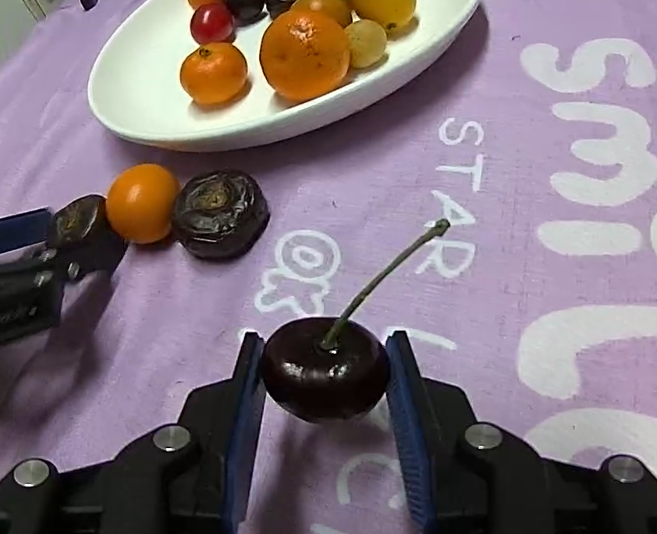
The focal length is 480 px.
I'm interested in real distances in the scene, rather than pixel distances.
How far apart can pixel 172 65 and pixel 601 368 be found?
30.4 cm

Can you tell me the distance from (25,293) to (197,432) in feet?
0.324

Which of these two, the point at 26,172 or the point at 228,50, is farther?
the point at 26,172

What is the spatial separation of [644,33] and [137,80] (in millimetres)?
318

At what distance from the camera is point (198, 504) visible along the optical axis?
0.066 m

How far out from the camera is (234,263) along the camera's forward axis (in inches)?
7.74

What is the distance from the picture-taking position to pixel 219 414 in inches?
3.38

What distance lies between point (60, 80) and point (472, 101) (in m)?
0.360

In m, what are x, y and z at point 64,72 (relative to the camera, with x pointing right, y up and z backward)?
(-0.249, 0.176, -0.374)

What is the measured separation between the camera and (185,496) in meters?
0.068

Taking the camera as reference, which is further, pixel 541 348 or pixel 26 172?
pixel 26 172

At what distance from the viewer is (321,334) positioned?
0.111 meters

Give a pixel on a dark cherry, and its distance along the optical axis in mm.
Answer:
(325,369), 104 mm

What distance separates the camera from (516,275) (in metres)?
0.160

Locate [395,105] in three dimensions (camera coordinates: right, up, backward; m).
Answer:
(0.033, 0.079, -0.224)

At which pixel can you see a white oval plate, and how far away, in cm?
[149, 106], 26.9 cm

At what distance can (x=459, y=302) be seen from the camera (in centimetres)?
16.2

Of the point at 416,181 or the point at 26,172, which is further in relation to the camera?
the point at 26,172

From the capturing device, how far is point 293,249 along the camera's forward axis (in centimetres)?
19.3

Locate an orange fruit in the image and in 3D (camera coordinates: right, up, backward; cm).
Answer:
(141, 201), at (-8.1, 2.7, -19.5)
